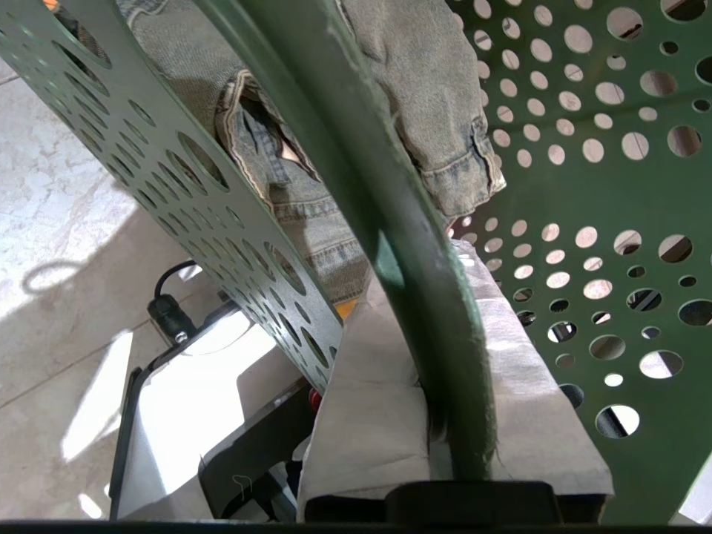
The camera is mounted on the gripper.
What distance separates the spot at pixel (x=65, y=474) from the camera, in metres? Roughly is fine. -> Approx. 0.64 m
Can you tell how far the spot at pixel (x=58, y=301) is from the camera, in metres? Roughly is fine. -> Approx. 0.64 m
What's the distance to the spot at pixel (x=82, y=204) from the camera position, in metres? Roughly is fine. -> Approx. 0.64 m
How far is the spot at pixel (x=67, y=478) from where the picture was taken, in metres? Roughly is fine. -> Approx. 0.64 m
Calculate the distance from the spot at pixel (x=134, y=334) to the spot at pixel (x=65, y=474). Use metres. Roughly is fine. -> Approx. 0.20 m
